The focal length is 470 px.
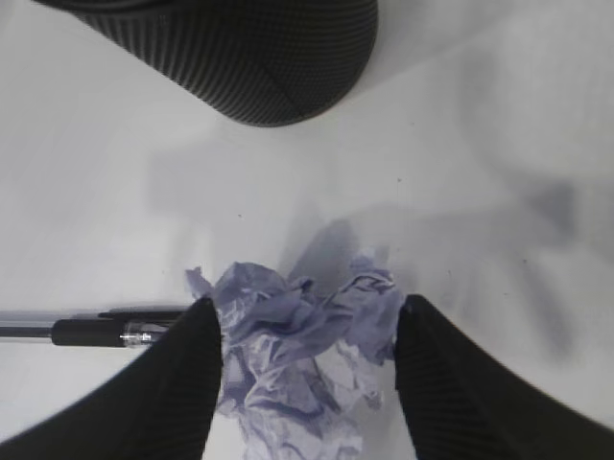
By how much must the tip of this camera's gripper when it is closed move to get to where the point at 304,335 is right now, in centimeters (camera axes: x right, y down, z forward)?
(0.0, 1.2, 2.0)

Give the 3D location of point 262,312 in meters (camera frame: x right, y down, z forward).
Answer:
(-0.014, 0.030, 0.142)

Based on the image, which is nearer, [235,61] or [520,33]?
[235,61]

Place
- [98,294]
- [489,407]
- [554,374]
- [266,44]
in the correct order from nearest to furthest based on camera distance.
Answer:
[489,407], [266,44], [554,374], [98,294]

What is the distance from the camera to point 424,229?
169 mm

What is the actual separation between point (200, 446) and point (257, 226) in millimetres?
93

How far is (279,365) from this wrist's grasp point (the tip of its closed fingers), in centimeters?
2.7

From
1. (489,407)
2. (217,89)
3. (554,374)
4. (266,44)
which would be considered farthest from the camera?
(554,374)

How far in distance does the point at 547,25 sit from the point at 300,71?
0.303 ft

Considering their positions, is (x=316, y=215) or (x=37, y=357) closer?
(x=316, y=215)

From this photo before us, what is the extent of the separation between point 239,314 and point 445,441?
7.3 cm

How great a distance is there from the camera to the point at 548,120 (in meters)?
0.16

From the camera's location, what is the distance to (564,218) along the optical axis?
0.16 m

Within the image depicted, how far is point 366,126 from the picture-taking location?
17.5 cm

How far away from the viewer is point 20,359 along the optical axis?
0.660 feet

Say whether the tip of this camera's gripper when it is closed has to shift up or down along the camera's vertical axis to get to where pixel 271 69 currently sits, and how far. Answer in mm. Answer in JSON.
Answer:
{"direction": "up", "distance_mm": 63}

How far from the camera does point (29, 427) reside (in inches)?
7.84

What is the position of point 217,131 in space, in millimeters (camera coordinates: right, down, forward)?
(-36, -32, 187)

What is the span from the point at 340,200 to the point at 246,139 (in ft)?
0.15

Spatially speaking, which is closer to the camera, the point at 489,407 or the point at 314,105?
the point at 489,407

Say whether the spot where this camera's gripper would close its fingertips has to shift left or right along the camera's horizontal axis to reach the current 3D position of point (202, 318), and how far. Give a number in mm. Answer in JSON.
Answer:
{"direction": "left", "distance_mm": 22}

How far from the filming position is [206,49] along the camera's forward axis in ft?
0.34

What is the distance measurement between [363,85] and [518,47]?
0.180ft

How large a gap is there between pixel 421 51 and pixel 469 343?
0.12 m

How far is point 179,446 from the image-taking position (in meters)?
0.09

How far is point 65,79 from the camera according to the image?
202 millimetres

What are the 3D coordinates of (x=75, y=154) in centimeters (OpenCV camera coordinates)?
(-9.8, -2.4, 20.0)
